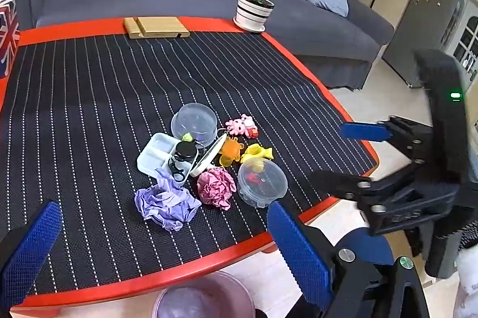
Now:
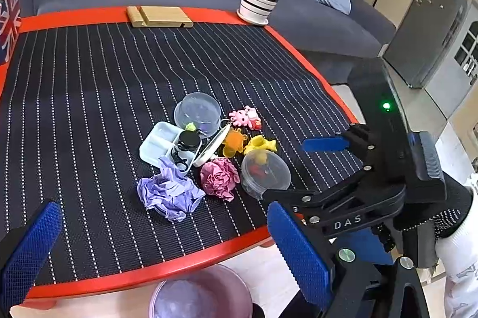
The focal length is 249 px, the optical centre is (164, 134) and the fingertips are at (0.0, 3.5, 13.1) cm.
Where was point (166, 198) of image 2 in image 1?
[162, 209]
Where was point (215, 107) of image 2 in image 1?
[211, 117]
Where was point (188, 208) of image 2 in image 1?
[185, 218]
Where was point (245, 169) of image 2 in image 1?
[242, 177]
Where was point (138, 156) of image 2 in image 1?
[135, 167]
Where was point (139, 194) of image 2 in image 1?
[137, 205]
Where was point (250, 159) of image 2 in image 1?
[246, 167]
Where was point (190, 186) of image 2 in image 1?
[186, 196]
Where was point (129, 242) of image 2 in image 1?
[127, 251]
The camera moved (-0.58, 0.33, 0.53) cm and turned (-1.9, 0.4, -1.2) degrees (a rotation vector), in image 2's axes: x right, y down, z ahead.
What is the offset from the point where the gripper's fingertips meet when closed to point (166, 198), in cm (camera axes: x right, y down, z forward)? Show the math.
Match in image 1: (162, 209)
Lens distortion: small
Corrected for the turn = (162, 209) rotated by (1.9, -0.4, 1.2) degrees = (159, 200)
Shift in x = 159 − 166 = -7 px, too small to triangulate
Estimated depth ≈ 21.0 cm
Right of the camera ≈ 0.2 cm
Down from the camera ≈ 5.6 cm
From the fingertips = (right, down, depth) − fingertips = (0.2, 5.6, 21.0) − (0.0, 3.5, 13.1) = (0.2, 2.1, 7.9) cm
Between the fingers? no
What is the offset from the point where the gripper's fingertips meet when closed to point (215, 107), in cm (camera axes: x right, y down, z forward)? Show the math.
Match in image 1: (211, 117)
Lens distortion: small
Corrected for the turn = (211, 117) rotated by (1.9, -0.4, 1.2) degrees = (210, 110)
Shift in x = 210 − 215 = -5 px, too small to triangulate
Estimated depth ≈ 30.6 cm
Right of the camera = (x − centre x) × depth ÷ focal length = (215 − 164) × 30.6 ÷ 249 = 6.3 cm
Down from the camera = (y − centre y) × depth ÷ focal length = (107 − 134) × 30.6 ÷ 249 = -3.3 cm
From the fingertips = (right, down, depth) − fingertips = (6.3, -3.3, 30.6) − (0.0, 3.5, 13.1) = (6.3, -6.8, 17.5) cm
Between the fingers? no
